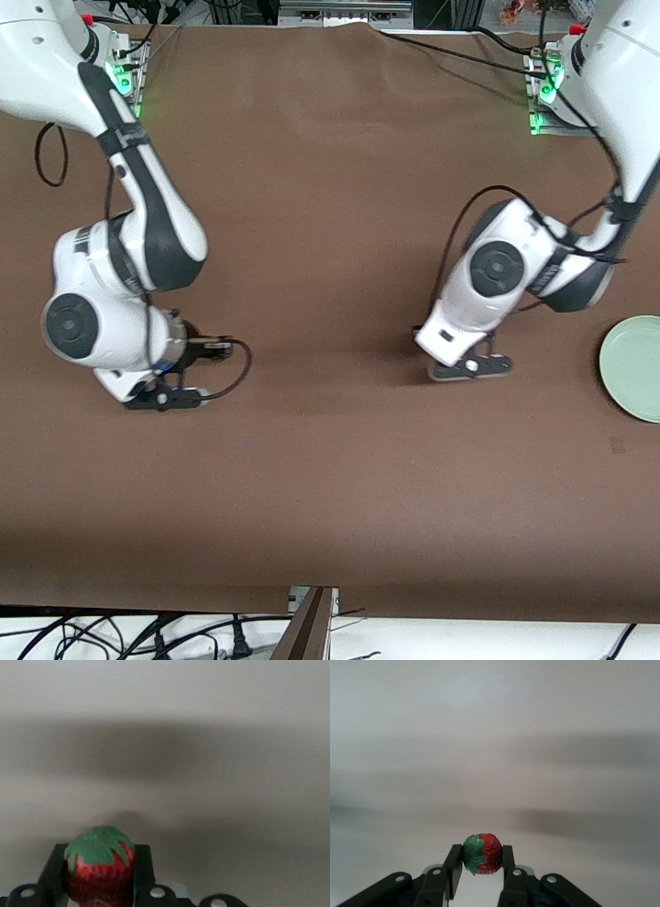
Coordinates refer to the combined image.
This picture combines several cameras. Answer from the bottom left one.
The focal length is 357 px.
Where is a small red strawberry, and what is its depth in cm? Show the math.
Pixel: (100, 875)
Endpoints: (65, 876), (132, 876)
Size in pixels = 132 - 65 = 67 px
True size ≈ 2.6 cm
Depth = focal length * true size / size in pixels = 357 * 2.6 / 67 = 13.9 cm
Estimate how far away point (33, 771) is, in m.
0.182
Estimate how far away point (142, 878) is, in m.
0.130
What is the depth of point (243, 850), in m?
0.186
